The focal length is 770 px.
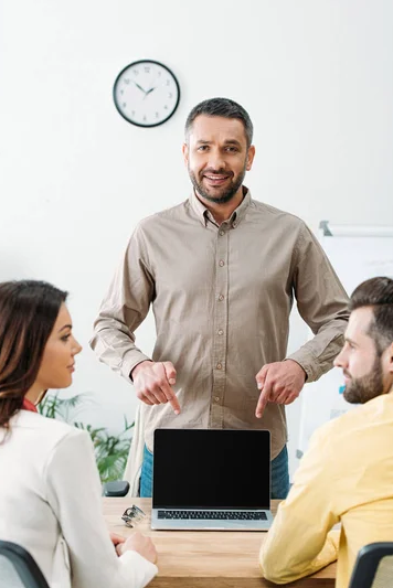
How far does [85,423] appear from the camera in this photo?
13.4ft

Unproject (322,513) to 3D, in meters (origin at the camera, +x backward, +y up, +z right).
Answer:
(-1.39, -0.40, 0.23)

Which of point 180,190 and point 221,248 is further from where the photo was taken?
point 180,190

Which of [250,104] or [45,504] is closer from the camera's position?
[45,504]

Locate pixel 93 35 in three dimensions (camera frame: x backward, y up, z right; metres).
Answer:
(-3.99, 1.34, -0.54)

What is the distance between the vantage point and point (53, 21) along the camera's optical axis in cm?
399

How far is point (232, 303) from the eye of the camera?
2199 millimetres

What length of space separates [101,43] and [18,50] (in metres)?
0.43

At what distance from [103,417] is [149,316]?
600mm

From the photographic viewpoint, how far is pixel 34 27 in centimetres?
400

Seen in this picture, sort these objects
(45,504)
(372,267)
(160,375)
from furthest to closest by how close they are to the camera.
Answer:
(372,267) → (160,375) → (45,504)

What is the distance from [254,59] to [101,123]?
0.86 metres

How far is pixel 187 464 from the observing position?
1.91 m

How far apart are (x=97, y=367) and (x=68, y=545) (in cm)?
273

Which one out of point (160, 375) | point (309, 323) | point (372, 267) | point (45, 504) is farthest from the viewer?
point (372, 267)

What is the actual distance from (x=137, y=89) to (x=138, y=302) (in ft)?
6.58

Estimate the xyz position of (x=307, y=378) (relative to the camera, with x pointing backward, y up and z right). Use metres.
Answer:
(-2.09, -0.23, 0.30)

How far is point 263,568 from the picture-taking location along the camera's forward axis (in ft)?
4.93

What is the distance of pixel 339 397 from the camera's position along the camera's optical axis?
377 cm

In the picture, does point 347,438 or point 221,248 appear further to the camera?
point 221,248

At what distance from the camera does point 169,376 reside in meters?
1.95

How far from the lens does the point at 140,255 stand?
2310 mm

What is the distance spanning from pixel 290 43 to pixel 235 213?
2.03 m
